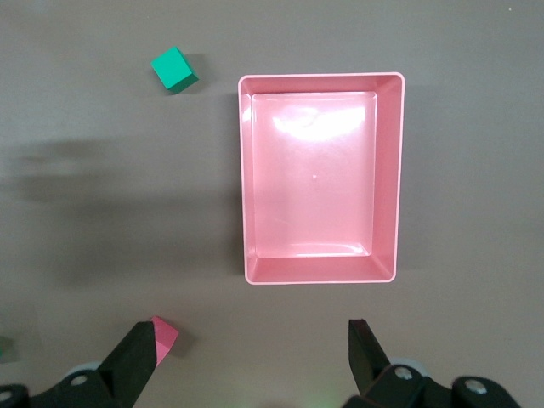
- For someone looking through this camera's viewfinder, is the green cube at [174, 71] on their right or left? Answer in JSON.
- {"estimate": "left"}
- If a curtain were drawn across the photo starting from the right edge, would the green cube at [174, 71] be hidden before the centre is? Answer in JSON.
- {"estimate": "no"}
